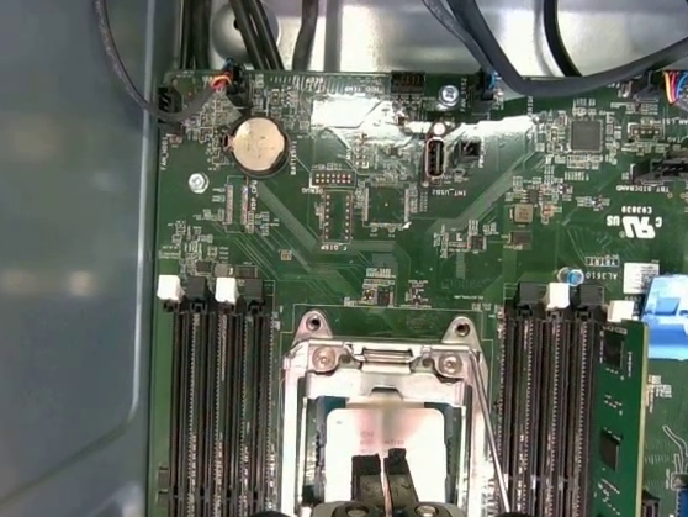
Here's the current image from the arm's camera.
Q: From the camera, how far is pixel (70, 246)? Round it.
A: The distance from the camera to pixel (70, 246) is 14 cm.
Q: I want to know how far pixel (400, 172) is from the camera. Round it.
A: Pixel (400, 172) has a depth from the camera of 19 cm.
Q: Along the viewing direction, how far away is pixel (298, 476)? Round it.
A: The z-distance from the camera to pixel (298, 476) is 18 cm.
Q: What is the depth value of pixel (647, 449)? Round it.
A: The distance between the lens and pixel (647, 449) is 18 cm.
